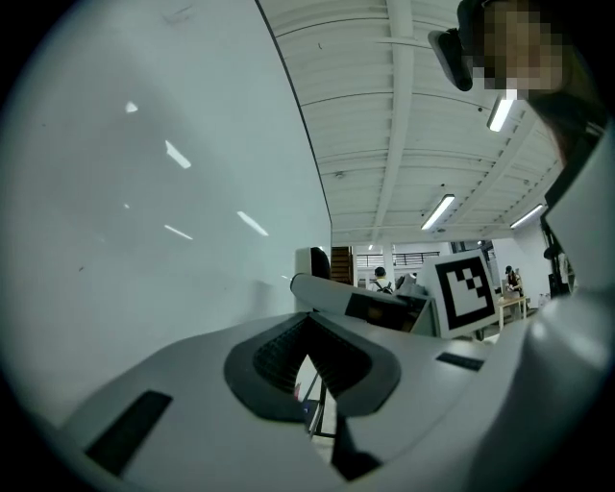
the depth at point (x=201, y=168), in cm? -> 10.6 centimeters
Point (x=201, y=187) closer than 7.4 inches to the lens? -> yes
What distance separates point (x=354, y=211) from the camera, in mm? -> 2438 millimeters
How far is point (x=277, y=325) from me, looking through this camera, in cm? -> 8.2 centimeters
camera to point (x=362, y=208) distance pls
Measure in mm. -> 2320 millimeters
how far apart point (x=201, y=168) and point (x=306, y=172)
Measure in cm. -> 36.5 centimeters
